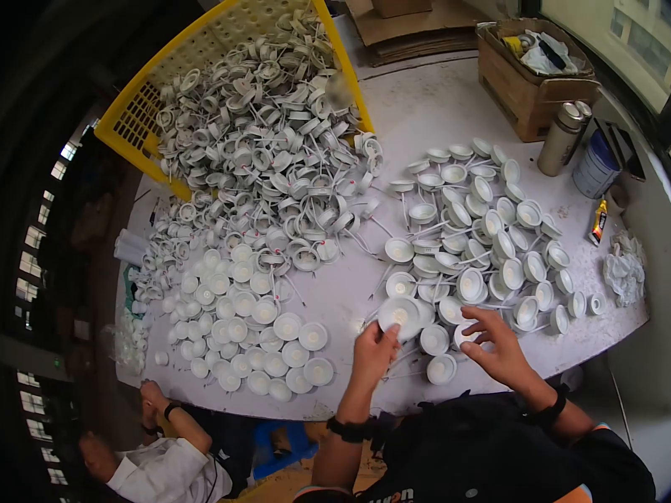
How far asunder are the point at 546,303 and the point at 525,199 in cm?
27.5

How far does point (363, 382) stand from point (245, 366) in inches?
18.45

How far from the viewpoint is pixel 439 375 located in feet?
1.609

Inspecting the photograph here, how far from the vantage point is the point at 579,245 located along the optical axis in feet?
1.520

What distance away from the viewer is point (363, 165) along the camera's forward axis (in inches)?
30.17

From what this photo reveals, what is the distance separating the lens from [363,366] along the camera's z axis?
352 millimetres

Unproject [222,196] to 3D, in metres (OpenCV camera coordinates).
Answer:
(-0.412, -0.197, 0.857)

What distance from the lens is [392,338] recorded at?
37.4cm

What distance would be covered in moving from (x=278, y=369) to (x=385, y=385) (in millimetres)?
293

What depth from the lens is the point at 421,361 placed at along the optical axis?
1.756 ft

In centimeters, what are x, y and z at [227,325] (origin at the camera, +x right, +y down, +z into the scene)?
(-31.7, 21.3, 68.1)

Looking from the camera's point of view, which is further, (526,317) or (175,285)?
(175,285)

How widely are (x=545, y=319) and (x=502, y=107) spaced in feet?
2.252

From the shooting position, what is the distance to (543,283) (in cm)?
44.6

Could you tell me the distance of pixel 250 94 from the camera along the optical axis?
625 mm

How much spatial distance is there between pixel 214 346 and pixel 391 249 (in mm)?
619

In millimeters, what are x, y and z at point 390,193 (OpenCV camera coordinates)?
(152, -164, 701)

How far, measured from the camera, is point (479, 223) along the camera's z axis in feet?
1.827

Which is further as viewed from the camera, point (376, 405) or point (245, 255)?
point (245, 255)

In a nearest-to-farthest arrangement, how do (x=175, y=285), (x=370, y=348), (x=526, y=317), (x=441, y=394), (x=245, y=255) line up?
1. (x=370, y=348)
2. (x=526, y=317)
3. (x=441, y=394)
4. (x=245, y=255)
5. (x=175, y=285)

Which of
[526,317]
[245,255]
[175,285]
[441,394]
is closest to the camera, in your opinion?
[526,317]

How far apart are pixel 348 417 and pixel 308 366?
0.277m
